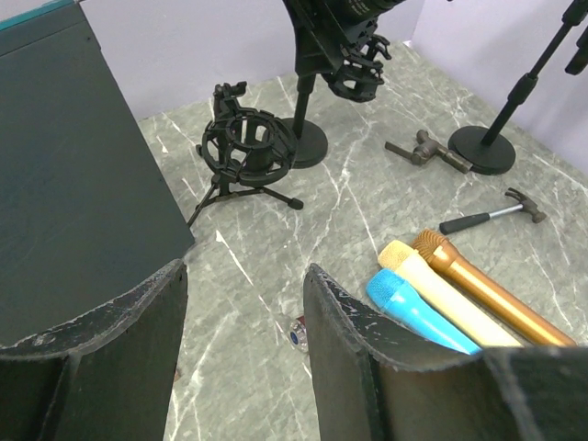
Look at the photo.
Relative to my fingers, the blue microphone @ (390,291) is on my right.
